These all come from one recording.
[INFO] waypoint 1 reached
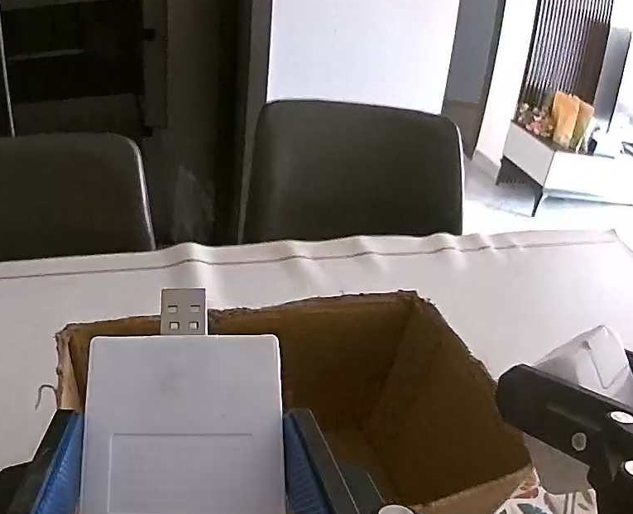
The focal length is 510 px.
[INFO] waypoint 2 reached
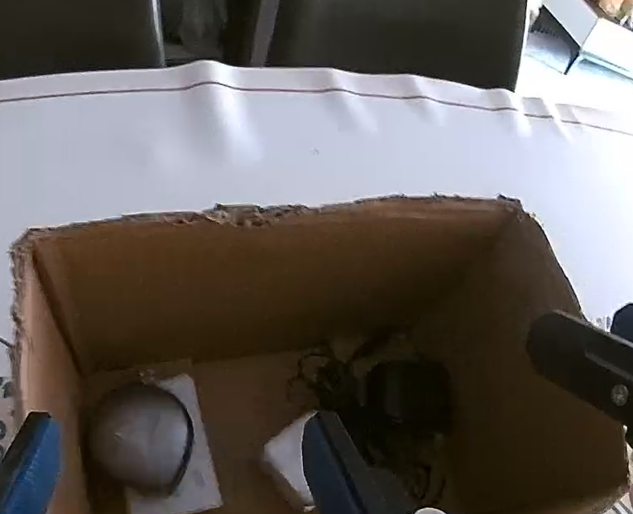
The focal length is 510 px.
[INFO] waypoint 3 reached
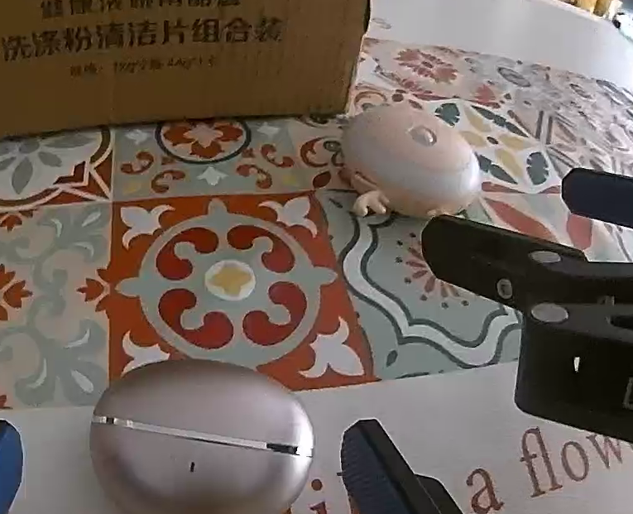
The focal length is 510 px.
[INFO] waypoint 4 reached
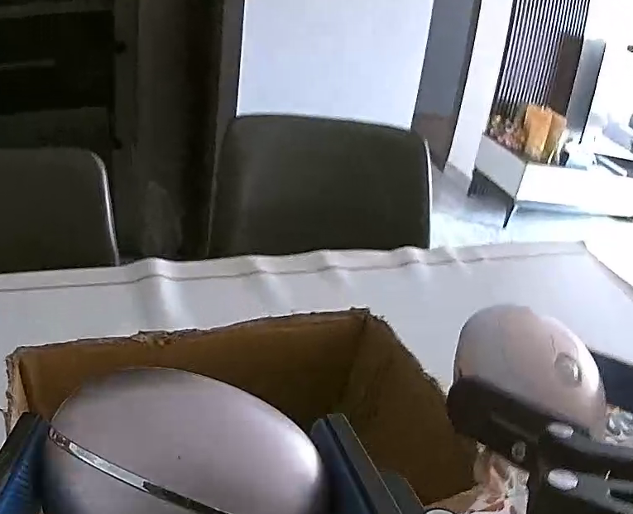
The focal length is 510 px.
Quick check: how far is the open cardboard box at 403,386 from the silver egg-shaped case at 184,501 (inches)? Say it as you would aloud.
Ten inches.
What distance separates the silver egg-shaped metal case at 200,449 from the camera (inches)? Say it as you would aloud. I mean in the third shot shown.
Five inches.
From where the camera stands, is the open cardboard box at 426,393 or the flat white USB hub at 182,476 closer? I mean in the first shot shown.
The flat white USB hub.
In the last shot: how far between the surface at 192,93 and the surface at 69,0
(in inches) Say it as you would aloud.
Forty-five inches.
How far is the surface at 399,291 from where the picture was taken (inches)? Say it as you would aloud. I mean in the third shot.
Eight inches.
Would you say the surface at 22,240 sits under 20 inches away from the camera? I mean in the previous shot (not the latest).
Yes.
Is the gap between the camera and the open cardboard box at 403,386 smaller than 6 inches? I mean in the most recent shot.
No.
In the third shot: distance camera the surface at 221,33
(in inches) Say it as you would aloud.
Nine inches.
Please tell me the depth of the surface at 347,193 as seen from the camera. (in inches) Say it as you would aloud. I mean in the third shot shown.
Ten inches.
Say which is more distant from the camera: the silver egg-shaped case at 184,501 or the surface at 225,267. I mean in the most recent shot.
The surface at 225,267.
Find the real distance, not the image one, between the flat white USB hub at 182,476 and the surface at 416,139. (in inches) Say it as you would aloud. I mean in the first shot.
Thirty-two inches.
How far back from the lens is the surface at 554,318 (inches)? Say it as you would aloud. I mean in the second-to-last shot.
Three inches.
